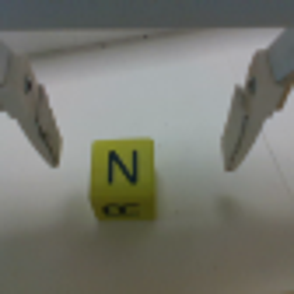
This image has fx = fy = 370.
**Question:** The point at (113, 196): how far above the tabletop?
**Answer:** Its height is 1.2 in.

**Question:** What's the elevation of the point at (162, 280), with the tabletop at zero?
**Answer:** Its height is 0.0 in.

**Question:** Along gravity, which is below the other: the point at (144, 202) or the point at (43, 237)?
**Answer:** It's the point at (43, 237).

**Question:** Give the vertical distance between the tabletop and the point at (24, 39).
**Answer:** It's 0.6 in up.

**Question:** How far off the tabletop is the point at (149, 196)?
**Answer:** Its height is 1.3 in.

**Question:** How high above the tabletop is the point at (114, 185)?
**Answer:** Its height is 1.3 in.

